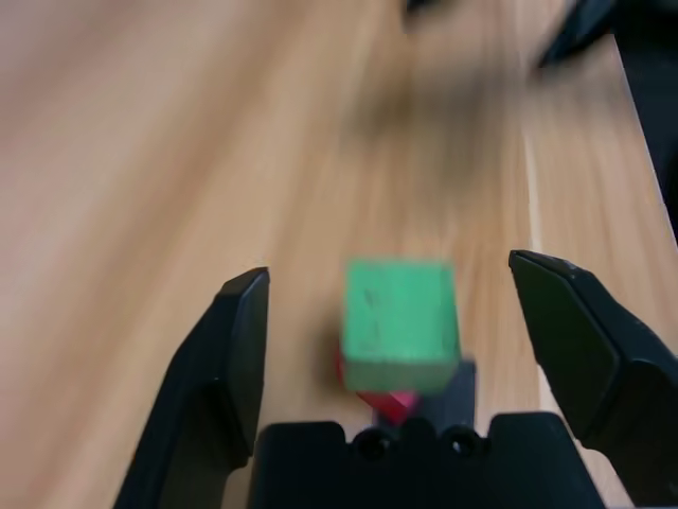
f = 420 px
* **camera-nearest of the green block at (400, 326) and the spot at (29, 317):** the green block at (400, 326)
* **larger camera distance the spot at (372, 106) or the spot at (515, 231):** the spot at (372, 106)
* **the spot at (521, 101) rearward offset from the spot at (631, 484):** 254 millimetres
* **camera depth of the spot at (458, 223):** 265 millimetres
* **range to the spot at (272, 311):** 234 millimetres
